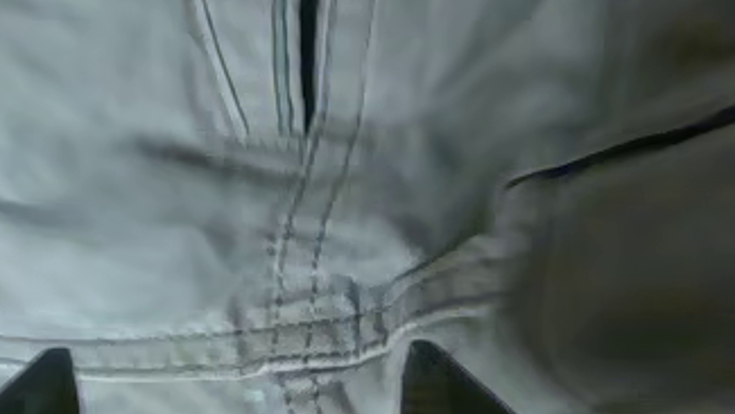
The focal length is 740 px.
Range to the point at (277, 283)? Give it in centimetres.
21.8 cm
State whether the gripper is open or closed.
Open
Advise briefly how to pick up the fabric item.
Pinch a raised fold and lift gently
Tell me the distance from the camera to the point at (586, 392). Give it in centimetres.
19.8 cm
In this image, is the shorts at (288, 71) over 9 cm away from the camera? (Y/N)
Y
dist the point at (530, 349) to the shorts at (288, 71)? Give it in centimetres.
9.7 cm
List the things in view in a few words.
Pale stitched garment, dark gripper fingers
